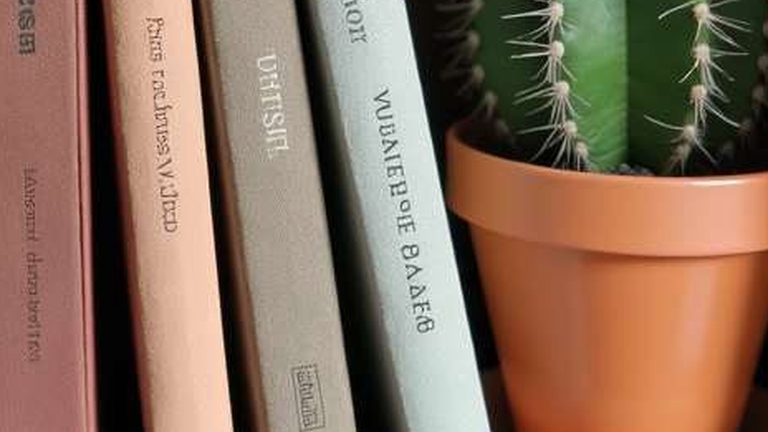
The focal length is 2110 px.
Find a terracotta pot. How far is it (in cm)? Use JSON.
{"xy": [628, 302], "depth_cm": 48.6}
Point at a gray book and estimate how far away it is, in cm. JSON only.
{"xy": [270, 161], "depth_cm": 47.3}
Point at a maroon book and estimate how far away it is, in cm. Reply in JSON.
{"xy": [33, 128], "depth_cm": 46.8}
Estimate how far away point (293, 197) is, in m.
0.473
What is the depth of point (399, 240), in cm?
47.6
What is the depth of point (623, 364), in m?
0.491
